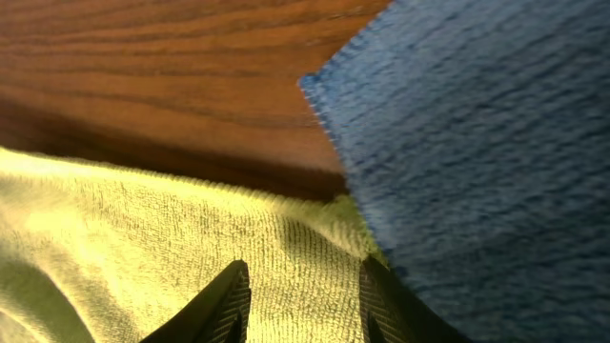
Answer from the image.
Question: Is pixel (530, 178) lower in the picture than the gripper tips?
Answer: no

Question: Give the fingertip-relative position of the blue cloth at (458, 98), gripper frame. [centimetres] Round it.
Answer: right: 4 cm, then up: 6 cm, then forward: 0 cm

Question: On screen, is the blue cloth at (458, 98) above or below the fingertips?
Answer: above

